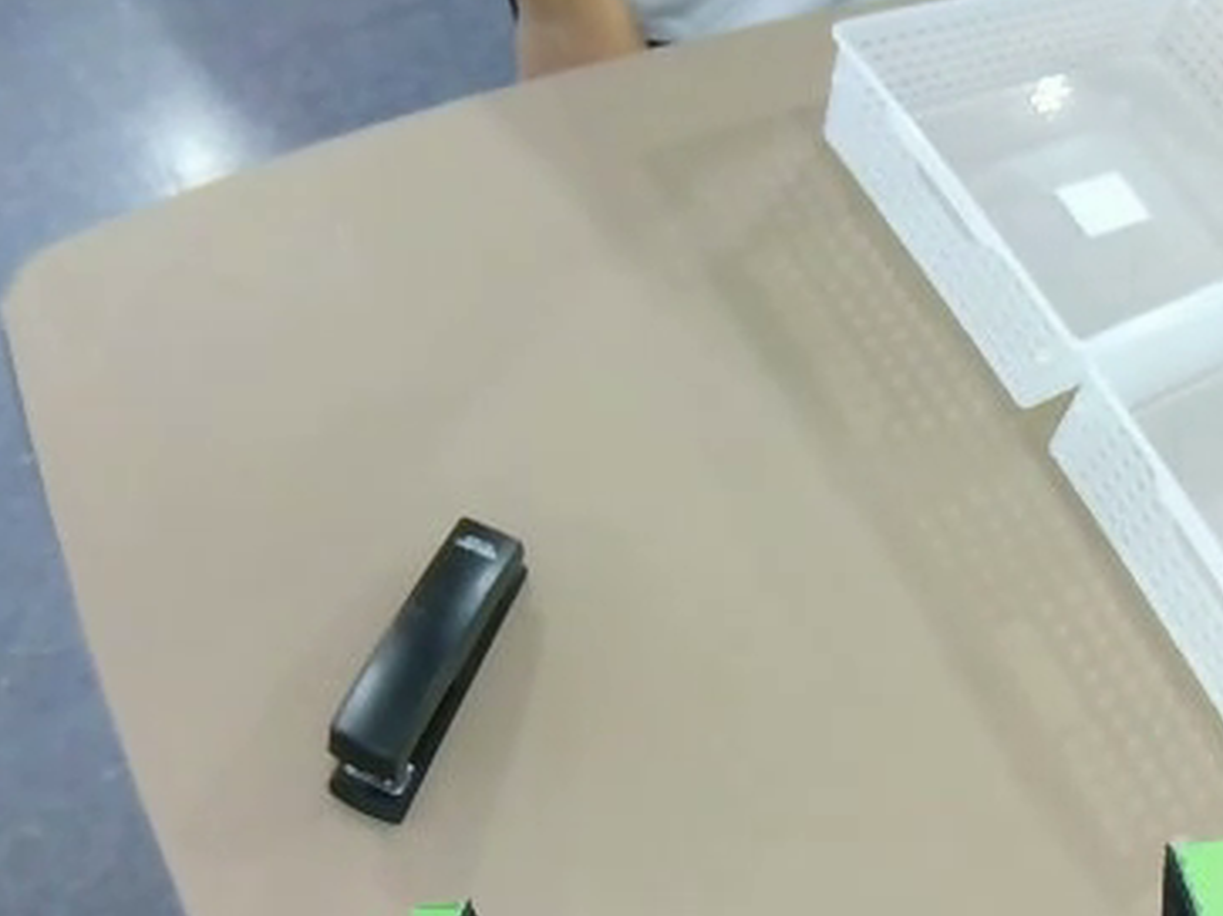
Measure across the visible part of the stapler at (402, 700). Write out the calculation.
True span ~ 12.0 cm
Edge pixels: (348, 806), (490, 531)
Apparent span = sqrt((490 - 348)**2 + (806 - 531)**2) = 309 px
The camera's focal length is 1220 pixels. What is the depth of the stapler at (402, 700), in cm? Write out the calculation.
Distance = focal length * true span / apparent span = 1220 * 12.0 / 309 = 47.4 cm
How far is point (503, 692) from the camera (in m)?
0.49
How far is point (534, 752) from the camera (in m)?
0.48
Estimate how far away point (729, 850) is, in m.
0.48
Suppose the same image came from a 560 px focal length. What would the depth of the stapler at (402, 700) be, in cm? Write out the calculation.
Distance = focal length * true span / apparent span = 560 * 12.0 / 309 = 21.7 cm
